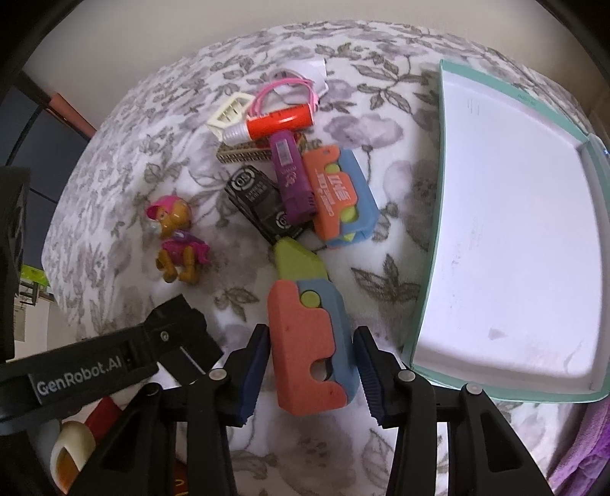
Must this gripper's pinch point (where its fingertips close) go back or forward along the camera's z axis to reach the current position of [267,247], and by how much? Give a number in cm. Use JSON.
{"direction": "forward", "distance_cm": 3.5}

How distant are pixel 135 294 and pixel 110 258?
0.276 ft

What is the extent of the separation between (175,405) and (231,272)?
0.114 metres

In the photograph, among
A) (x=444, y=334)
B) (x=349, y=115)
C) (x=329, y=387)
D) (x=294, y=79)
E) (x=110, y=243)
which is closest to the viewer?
(x=329, y=387)

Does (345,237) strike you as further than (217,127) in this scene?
No

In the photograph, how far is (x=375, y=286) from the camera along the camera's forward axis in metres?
0.141

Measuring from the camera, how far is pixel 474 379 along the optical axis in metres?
0.109

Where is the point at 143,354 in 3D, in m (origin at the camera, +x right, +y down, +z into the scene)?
(-0.057, 0.030, 0.062)

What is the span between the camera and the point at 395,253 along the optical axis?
0.143 m

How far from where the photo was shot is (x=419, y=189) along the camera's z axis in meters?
0.149

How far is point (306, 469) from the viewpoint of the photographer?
0.386 ft

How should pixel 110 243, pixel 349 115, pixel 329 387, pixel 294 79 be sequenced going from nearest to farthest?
pixel 329 387
pixel 294 79
pixel 349 115
pixel 110 243

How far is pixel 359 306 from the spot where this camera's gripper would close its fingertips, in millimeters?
34

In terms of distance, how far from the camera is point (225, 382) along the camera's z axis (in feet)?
0.232

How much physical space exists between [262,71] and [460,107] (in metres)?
0.252

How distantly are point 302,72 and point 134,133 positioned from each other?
1.144 ft

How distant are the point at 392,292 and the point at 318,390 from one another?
0.243ft

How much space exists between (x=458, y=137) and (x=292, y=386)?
22.0 cm

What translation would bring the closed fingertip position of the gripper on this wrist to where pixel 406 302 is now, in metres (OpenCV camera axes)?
(0.059, -0.016, 0.006)

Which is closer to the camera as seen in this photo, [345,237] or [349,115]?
[345,237]

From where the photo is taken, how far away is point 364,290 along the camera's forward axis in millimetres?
142

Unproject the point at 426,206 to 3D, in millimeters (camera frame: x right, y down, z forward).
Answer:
(81, -44, 145)

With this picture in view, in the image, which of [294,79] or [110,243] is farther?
[110,243]

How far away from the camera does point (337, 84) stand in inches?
7.61

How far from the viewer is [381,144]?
164 mm

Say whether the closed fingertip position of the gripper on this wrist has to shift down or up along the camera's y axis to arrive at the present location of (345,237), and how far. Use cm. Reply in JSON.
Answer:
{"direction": "up", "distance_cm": 5.5}

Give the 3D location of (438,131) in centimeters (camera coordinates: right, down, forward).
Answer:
(11.2, -11.9, 15.6)
